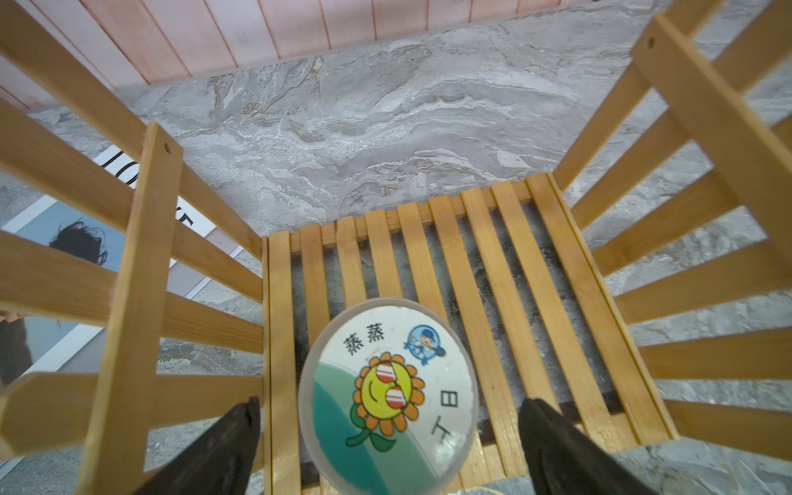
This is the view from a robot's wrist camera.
> how far r the fingers from the sunflower-lidded jar
2.9 centimeters
